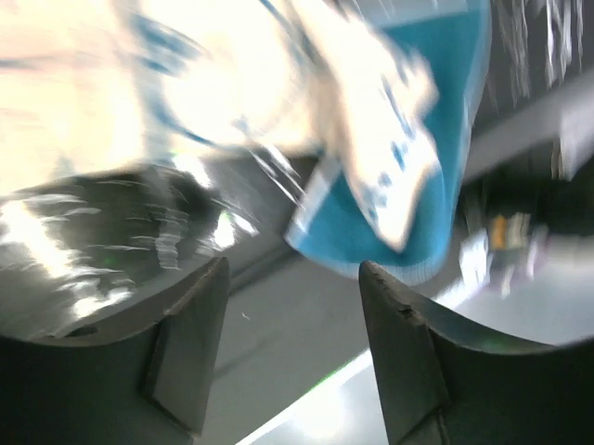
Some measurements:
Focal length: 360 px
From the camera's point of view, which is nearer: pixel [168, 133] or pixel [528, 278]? pixel [168, 133]
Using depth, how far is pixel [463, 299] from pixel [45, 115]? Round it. roughly 39 cm
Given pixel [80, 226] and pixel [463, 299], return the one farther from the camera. pixel [463, 299]
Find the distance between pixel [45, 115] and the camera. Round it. roughly 20 cm
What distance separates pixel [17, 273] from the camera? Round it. roughly 22 cm
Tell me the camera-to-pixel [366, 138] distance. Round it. roughly 25 cm
